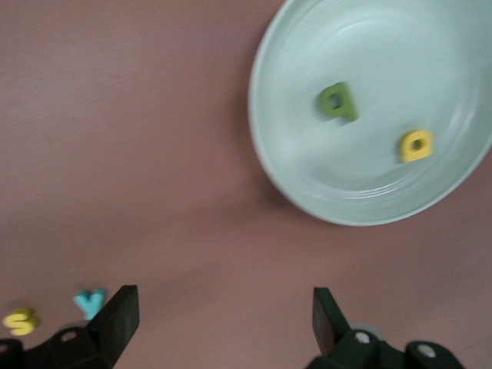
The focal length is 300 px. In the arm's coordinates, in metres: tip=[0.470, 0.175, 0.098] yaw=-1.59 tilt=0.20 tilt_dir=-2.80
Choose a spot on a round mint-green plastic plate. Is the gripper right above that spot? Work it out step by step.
Round mint-green plastic plate: at (412, 59)
Spot straight below the gripper: (225, 217)
Offset right in the image ≈ 0.150 m
Offset up in the image ≈ 0.130 m
Image right, in the arm's axes = (cos(yaw), sin(yaw)) = (cos(-1.59), sin(-1.59)) = (-0.019, -1.000)
Image up, in the arm's axes = (-sin(yaw), cos(yaw)) = (1.000, -0.019)
Move = offset right × image right + offset up × image up = 0.150 × (-0.019, -1.000) + 0.130 × (1.000, -0.019) = (0.127, -0.152) m
Goal = tip + move = (0.470, 0.175) + (0.127, -0.152) = (0.597, 0.023) m
Length of the move = √(0.127² + (-0.152)²) = 0.198 m
Lined up (within 0.02 m)? 0.198 ≥ 0.02, so no
